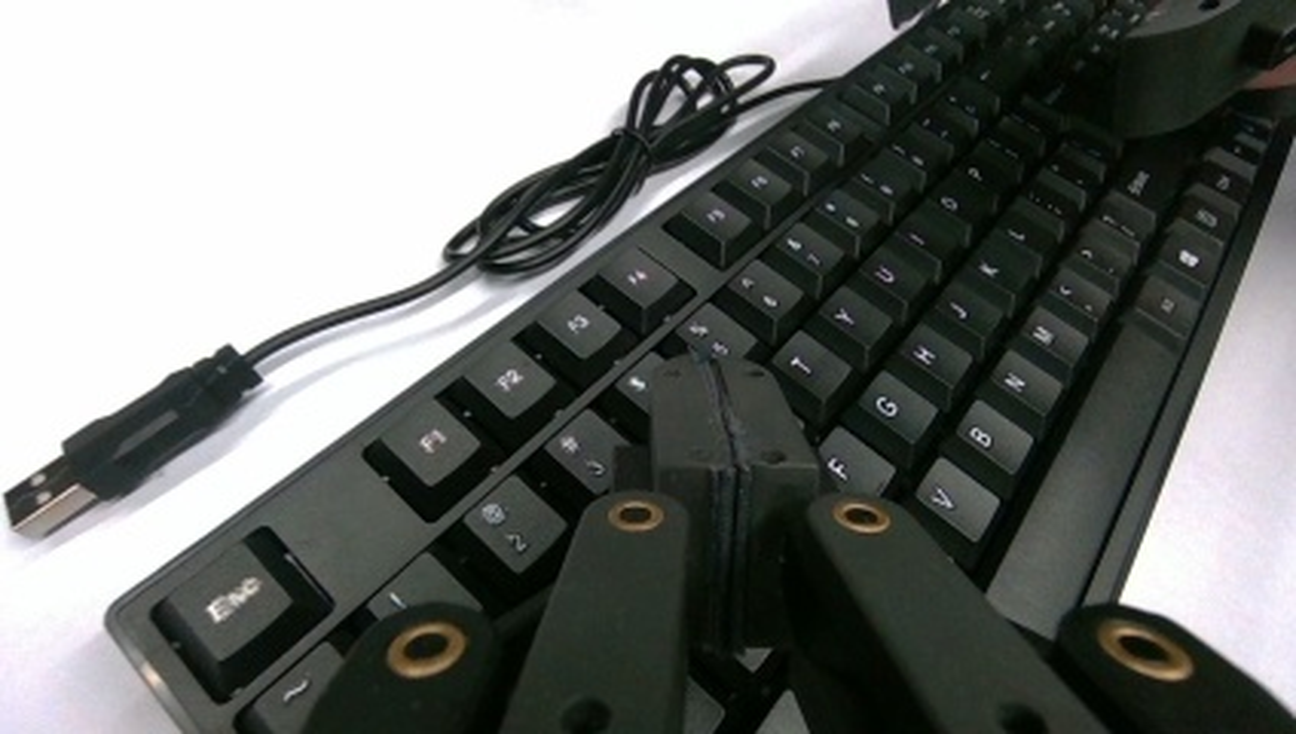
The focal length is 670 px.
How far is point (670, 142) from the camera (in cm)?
20.2
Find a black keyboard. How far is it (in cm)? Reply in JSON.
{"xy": [964, 258], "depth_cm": 17.6}
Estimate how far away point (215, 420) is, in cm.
13.9
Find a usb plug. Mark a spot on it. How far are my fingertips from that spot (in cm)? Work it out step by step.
Where the fingertips would meet: pixel (704, 411), depth ≈ 11.4 cm
Usb plug: pixel (120, 451), depth ≈ 12.4 cm
Forward = object depth - fingertip depth = 12.4 - 11.4 = 1.0 cm
Right of the fingertips ≈ -10.9 cm
Down from the fingertips ≈ 0.8 cm
Total distance = sqrt(forward^2 + right^2 + down^2) = sqrt(1.0^2 + (-10.9)^2 + 0.8^2) = 11.0 cm
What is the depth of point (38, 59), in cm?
19.9
